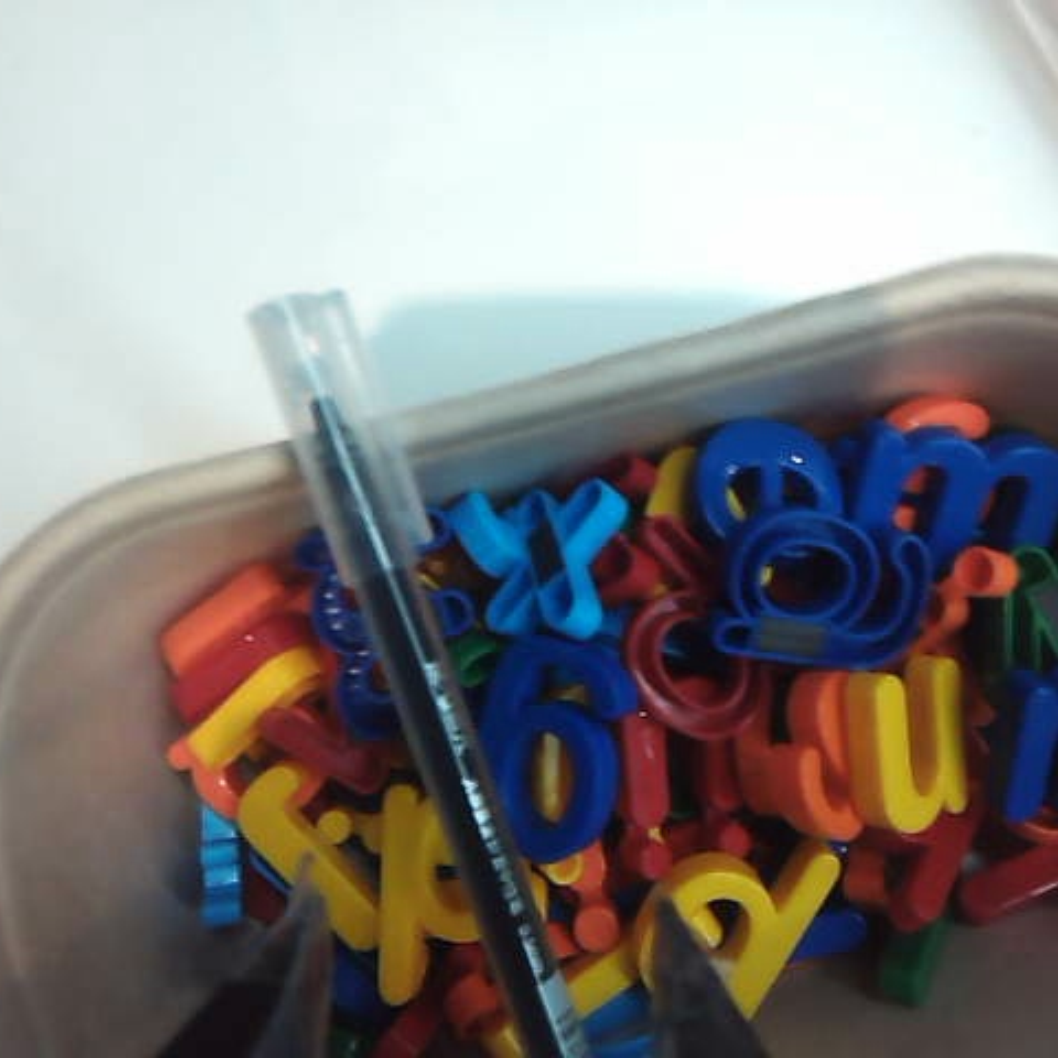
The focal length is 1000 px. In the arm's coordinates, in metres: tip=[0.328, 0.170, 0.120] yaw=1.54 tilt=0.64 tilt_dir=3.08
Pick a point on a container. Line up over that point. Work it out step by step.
Container: at (73, 948)
Spot straight below the gripper: (505, 848)
Gap right in the image: about -0.062 m
Gap up in the image: about -0.020 m
Image right, in the arm's axes = (cos(yaw), sin(yaw)) = (cos(1.54), sin(1.54)) = (0.031, 1.000)
Image up, in the arm's axes = (-sin(yaw), cos(yaw)) = (-1.000, 0.031)
Move = gap right * image right + gap up * image up = -0.062 * (0.031, 1.000) + (-0.020) * (-1.000, 0.031) = (0.018, -0.063) m
Goal = tip + move = (0.328, 0.170) + (0.018, -0.063) = (0.346, 0.107) m
Distance to move = sqrt(0.018^2 + (-0.063)^2) = 0.066 m
Already lined up (within 0.02 m)? 0.066 >= 0.02, so no
